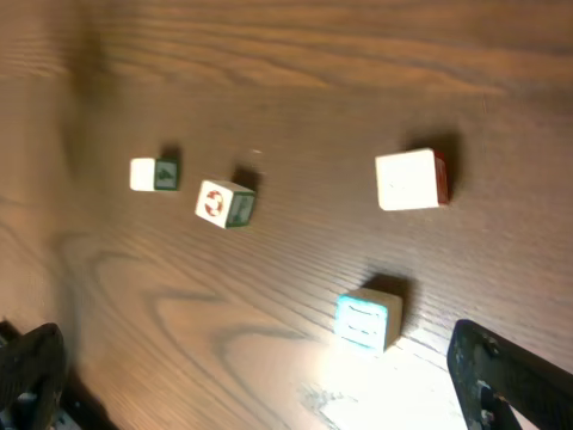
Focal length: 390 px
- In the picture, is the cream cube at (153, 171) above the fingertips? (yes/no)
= Yes
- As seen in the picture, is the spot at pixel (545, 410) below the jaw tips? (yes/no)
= Yes
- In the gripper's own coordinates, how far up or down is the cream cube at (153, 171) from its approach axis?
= 1.4in down
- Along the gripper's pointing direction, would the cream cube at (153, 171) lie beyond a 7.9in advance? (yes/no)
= Yes
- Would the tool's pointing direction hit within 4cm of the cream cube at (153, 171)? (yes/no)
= No
